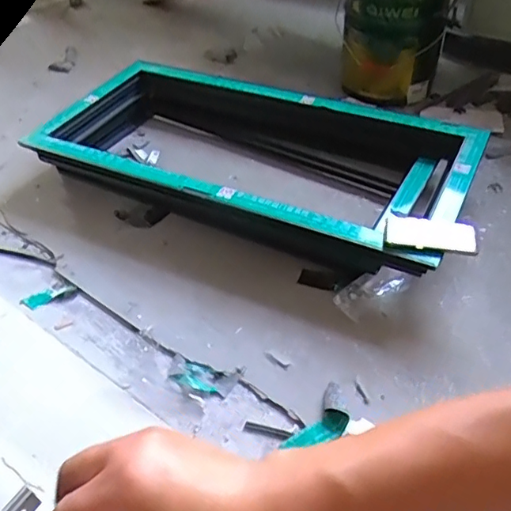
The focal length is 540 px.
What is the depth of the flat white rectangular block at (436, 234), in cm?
101.9
